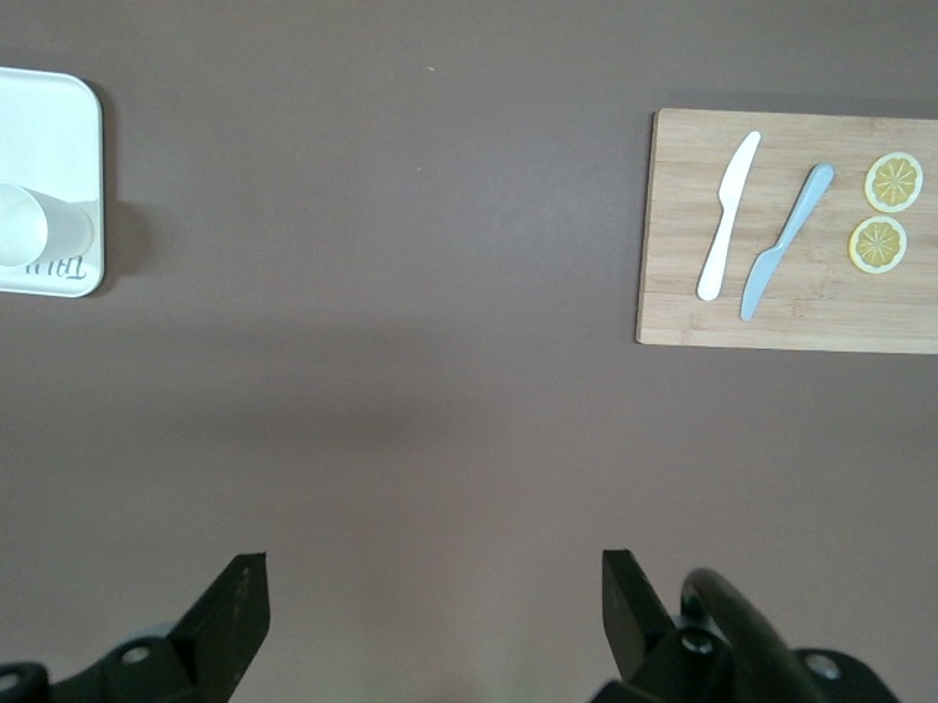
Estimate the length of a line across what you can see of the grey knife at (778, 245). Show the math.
Actual span ≈ 16.9 cm
Opposite edges: (740, 311), (826, 164)
Span in the image = √((826 - 740)² + (311 - 164)²) = 170 px
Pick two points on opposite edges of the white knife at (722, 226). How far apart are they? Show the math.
Actual span ≈ 16.9 cm
Opposite edges: (703, 299), (746, 136)
Span in the image = √((746 - 703)² + (299 - 136)²) = 169 px
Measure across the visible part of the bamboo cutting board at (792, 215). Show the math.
Actual span ≈ 24.0 cm
Opposite edges: (787, 348), (797, 115)
Span in the image = √((797 - 787)² + (348 - 115)²) = 233 px
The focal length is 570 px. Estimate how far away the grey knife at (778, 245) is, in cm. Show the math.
Depth = focal length · actual span / span in the image = 570 · 16.9 / 170 = 56.7 cm
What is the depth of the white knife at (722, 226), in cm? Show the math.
Depth = focal length · actual span / span in the image = 570 · 16.9 / 169 = 57.0 cm
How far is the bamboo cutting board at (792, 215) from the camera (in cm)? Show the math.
Depth = focal length · actual span / span in the image = 570 · 24.0 / 233 = 58.7 cm
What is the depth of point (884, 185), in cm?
58.5
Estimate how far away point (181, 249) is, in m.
0.595
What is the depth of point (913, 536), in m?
0.658
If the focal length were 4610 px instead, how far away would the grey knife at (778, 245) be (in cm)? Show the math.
Depth = focal length · actual span / span in the image = 4610 · 16.9 / 170 = 458.3 cm
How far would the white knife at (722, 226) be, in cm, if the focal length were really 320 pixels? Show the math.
Depth = focal length · actual span / span in the image = 320 · 16.9 / 169 = 32.0 cm
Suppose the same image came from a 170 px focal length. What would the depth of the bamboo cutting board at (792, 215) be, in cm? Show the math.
Depth = focal length · actual span / span in the image = 170 · 24.0 / 233 = 17.5 cm
